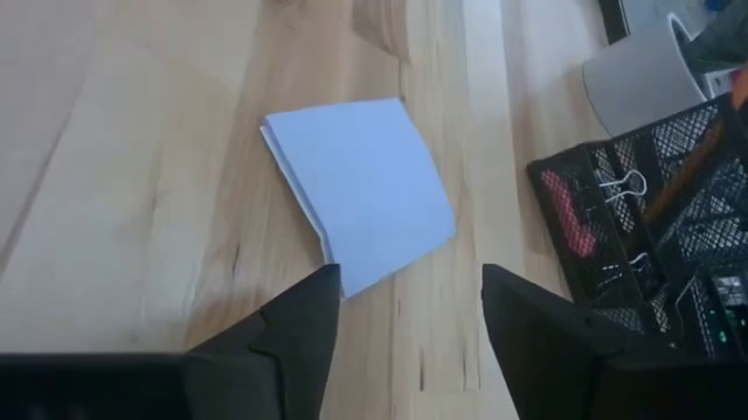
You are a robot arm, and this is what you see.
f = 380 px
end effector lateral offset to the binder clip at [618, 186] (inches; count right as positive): 6
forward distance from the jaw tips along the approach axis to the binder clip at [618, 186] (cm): 15
